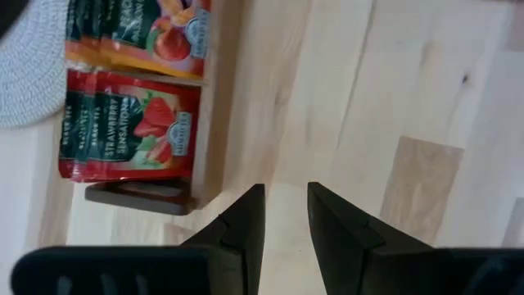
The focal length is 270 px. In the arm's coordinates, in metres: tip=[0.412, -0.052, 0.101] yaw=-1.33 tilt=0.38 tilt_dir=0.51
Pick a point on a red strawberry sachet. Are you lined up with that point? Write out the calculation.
Red strawberry sachet: pixel (132, 118)
Where the gripper would land: (291, 175)
Error right in the image: about -0.099 m
Error up in the image: about 0.041 m
Image right, in the arm's axes = (cos(yaw), sin(yaw)) = (cos(-1.33), sin(-1.33)) = (0.238, -0.971)
Image up, in the arm's axes = (-sin(yaw), cos(yaw)) = (0.971, 0.238)
Move = error right * image right + error up * image up = -0.099 * (0.238, -0.971) + 0.041 * (0.971, 0.238) = (0.016, 0.106) m
New position = tip + move = (0.412, -0.052) + (0.016, 0.106) = (0.428, 0.054) m
Length of the move = sqrt(0.016^2 + 0.106^2) = 0.107 m
Lined up (within 0.02 m)? 0.107 >= 0.02, so no
